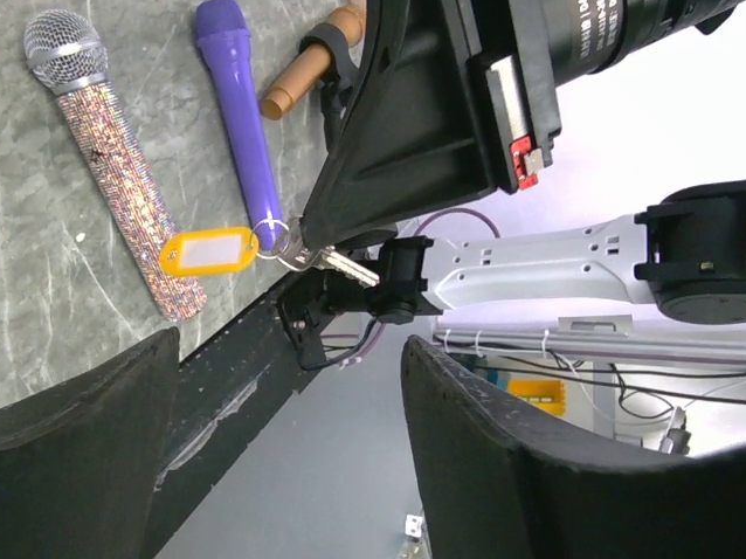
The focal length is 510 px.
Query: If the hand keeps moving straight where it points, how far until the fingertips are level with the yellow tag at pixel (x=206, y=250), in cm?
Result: 6.9
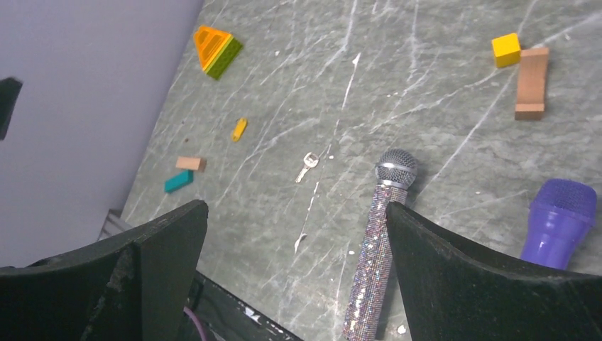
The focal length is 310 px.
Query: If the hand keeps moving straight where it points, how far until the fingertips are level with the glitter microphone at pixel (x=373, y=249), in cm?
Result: 7.9
